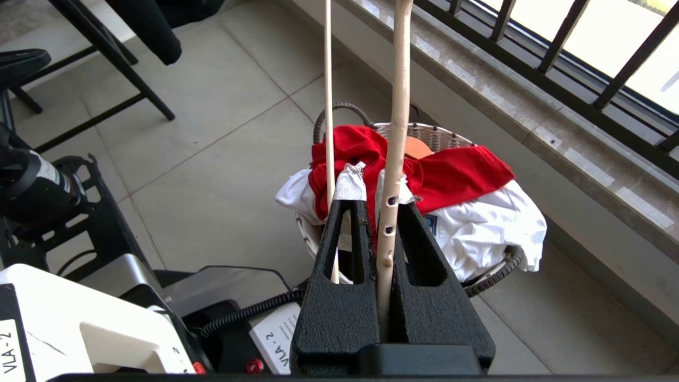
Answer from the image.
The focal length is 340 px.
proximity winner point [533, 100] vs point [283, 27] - Point [533, 100].
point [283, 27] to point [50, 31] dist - 793 mm.
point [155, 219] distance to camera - 1039 mm.
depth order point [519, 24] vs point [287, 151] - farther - Point [287, 151].
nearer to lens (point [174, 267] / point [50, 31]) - Point [174, 267].
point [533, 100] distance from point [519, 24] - 168 mm.
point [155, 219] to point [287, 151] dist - 448 mm.
